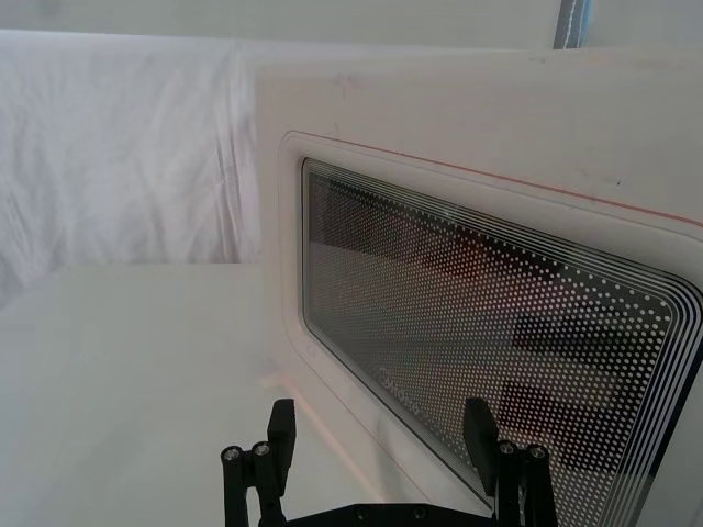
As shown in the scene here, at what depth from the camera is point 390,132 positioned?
0.644 feet

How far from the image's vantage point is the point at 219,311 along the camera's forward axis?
0.498 metres

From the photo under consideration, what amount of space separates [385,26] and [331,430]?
750 millimetres

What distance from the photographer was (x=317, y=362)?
315 millimetres

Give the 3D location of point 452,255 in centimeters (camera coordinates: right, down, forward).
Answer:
(4.2, -0.4, 18.9)

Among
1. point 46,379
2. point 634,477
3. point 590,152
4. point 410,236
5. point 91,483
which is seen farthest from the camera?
point 46,379

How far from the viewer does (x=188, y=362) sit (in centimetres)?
40.8

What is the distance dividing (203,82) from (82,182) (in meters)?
0.237

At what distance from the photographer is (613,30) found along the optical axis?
0.848 m

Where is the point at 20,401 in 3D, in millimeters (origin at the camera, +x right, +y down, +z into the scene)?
(-275, 113, 355)

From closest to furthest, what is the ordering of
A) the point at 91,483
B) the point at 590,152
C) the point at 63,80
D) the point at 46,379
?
the point at 590,152 < the point at 91,483 < the point at 46,379 < the point at 63,80

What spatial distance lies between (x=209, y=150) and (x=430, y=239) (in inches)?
21.09

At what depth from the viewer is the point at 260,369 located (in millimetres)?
399

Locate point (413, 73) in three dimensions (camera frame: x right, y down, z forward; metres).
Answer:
(0.024, -0.078, 0.177)

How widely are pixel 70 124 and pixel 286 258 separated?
49.7cm

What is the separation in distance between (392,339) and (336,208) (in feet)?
0.272

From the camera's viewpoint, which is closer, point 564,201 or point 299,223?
point 564,201

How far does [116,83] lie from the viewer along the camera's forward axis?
0.599 metres

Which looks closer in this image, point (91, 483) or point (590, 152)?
point (590, 152)

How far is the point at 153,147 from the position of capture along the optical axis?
0.634 m

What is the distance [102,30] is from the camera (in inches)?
29.16

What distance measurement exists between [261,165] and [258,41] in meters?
0.376

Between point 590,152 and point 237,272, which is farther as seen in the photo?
point 237,272
